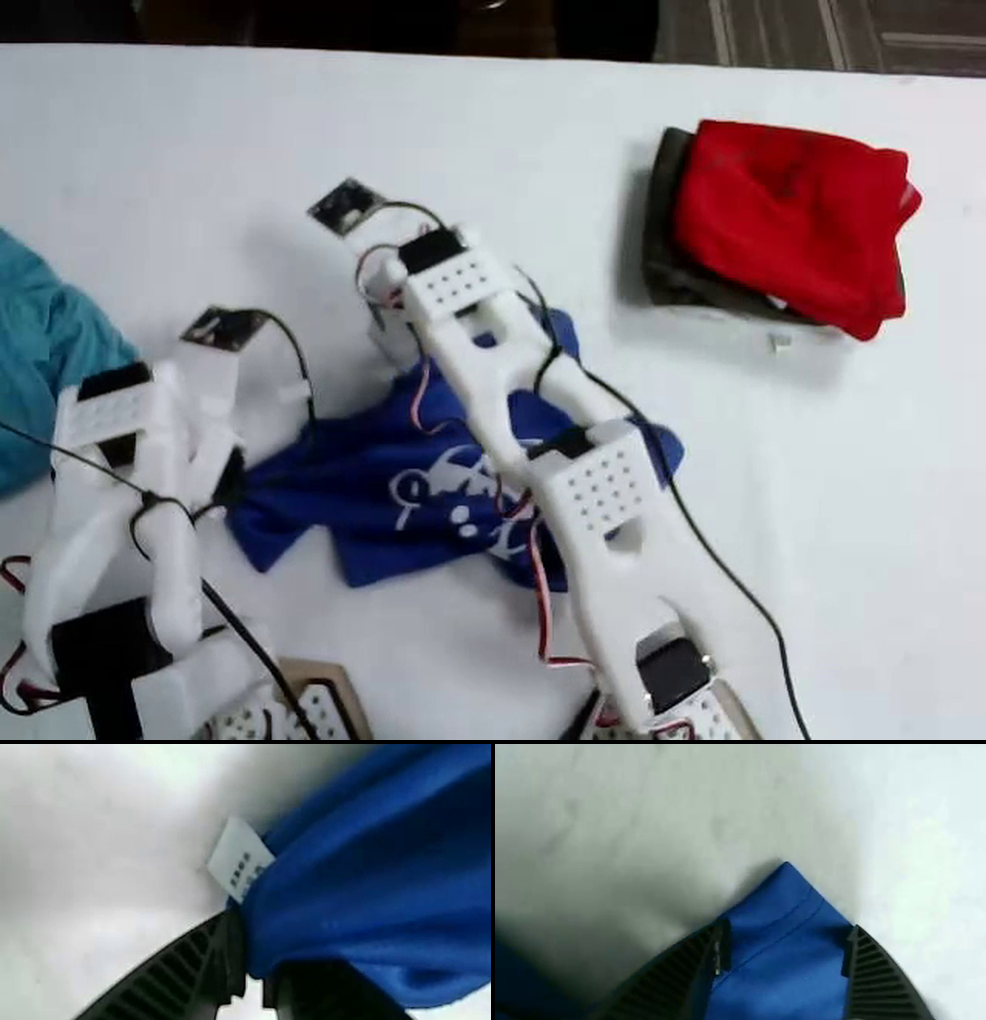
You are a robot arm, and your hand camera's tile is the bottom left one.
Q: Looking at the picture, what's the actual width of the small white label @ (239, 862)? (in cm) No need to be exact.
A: approximately 1 cm
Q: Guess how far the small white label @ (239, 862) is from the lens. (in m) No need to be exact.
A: approximately 0.12 m
